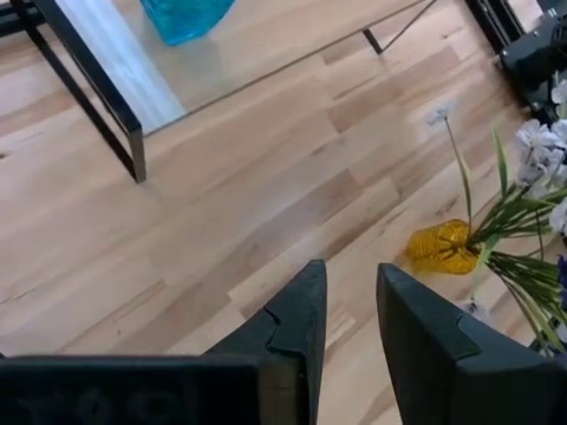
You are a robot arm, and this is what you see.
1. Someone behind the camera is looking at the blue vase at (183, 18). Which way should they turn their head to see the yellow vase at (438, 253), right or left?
Right
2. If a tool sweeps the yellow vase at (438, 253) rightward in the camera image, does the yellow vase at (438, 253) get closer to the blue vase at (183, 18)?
No
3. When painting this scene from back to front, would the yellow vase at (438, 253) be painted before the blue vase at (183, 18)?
Yes
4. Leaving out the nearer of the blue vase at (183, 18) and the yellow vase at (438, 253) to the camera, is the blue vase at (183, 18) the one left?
No
